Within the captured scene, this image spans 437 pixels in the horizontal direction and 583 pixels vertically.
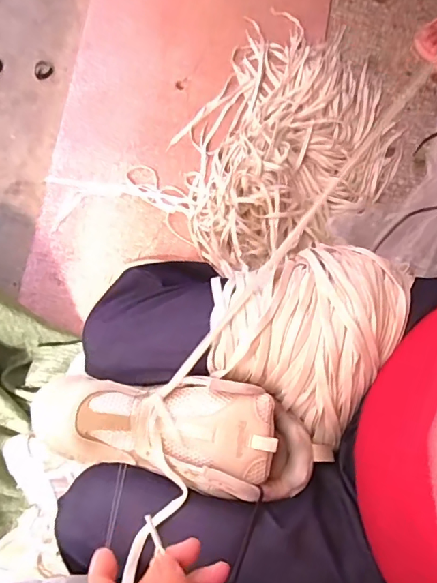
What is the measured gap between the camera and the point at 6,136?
39.92 inches

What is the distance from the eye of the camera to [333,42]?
1.001 metres

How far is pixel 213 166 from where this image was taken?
93.9cm

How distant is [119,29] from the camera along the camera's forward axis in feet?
3.390

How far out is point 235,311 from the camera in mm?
416

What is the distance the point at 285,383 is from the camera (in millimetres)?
406

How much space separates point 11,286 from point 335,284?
0.701 meters

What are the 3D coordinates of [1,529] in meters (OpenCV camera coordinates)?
(-0.342, 0.381, 0.772)

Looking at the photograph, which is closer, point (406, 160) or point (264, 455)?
point (264, 455)

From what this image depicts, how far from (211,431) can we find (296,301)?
0.130 meters

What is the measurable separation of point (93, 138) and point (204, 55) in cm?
28.6

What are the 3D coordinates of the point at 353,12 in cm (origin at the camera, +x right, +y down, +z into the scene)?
(29.1, -58.8, 103.4)

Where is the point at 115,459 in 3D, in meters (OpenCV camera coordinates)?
(-0.089, 0.149, 0.422)

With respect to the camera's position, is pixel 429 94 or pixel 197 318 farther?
pixel 429 94

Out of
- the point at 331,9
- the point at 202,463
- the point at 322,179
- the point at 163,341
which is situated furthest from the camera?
the point at 331,9

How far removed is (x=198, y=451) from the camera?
1.281 ft

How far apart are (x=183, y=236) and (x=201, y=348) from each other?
52.8 centimetres

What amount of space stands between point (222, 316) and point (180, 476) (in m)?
0.138

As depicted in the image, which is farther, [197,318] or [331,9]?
[331,9]

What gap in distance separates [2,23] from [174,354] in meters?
0.974

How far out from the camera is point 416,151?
944mm

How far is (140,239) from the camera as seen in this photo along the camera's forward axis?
92.2 cm

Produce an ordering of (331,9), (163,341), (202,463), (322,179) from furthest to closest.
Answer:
(331,9) → (322,179) → (163,341) → (202,463)
